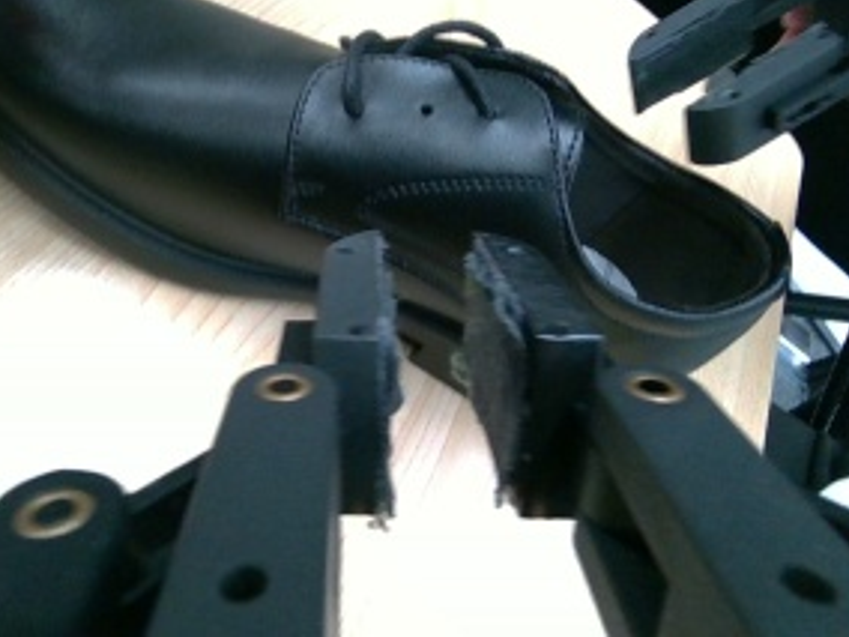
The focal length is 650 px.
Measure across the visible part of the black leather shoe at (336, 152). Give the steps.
Actual size ≈ 8.6 cm
Endpoints: (285, 293), (379, 38)
Size in the image = √((379 - 285)² + (293 - 38)²) = 272 px
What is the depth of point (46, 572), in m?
0.052
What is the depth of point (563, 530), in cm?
23.4
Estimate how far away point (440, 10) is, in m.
0.349
